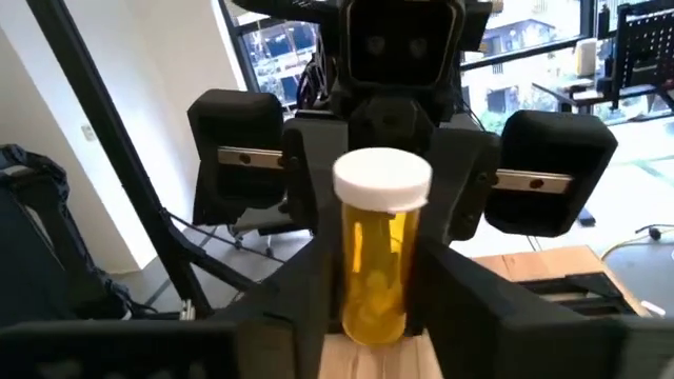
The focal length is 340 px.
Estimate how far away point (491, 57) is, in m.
3.275
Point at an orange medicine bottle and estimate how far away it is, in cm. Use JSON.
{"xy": [380, 174], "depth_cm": 8.3}
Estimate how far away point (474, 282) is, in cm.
7.2
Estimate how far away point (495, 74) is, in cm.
331.4
